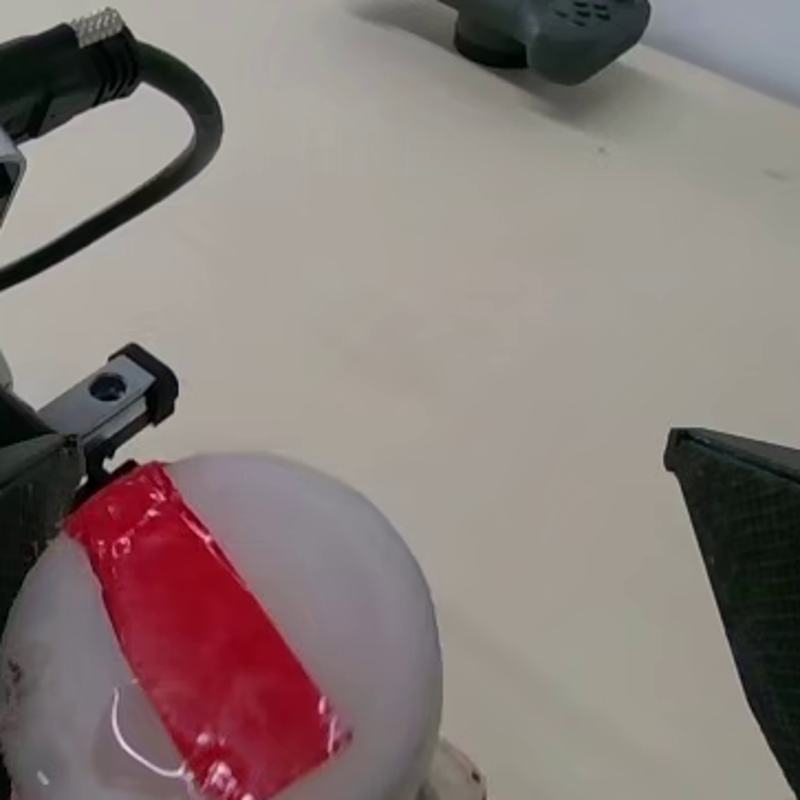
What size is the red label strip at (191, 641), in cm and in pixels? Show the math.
Actual size ≈ 3.4 cm
Edge pixels: (93, 498), (289, 783)
Apparent size = √((289 − 93)² + (783 − 498)²) = 346 px
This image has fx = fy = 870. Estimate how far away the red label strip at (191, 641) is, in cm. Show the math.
Depth = focal length × actual size ÷ apparent size = 870 × 3.4 ÷ 346 = 8.5 cm
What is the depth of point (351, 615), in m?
0.087
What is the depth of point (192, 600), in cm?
8.5
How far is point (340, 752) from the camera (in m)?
0.079
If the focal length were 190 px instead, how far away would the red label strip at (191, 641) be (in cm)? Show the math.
Depth = focal length × actual size ÷ apparent size = 190 × 3.4 ÷ 346 = 1.9 cm
